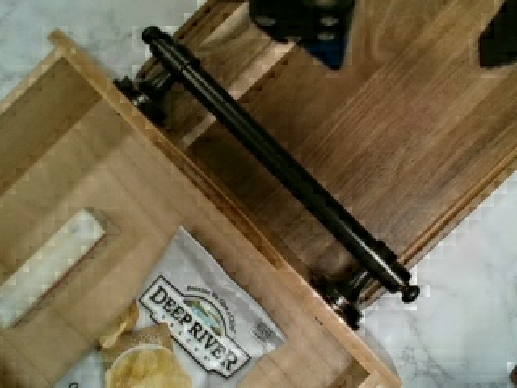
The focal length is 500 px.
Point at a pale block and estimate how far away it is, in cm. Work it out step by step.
Position in the image: (46, 267)
Edge pixels: (34, 255), (59, 281)
Span in the image = √((59 − 34)² + (281 − 255)²) = 36 px
Actual span ≈ 2.9 cm
Distance = focal length × actual span ÷ span in the image = 500 × 2.9 ÷ 36 = 40.3 cm
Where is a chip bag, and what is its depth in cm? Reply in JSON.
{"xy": [183, 322], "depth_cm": 40.3}
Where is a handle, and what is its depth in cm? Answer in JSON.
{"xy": [277, 165], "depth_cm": 38.8}
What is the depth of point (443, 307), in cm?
45.4
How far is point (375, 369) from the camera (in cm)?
34.5
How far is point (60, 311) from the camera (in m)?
0.44
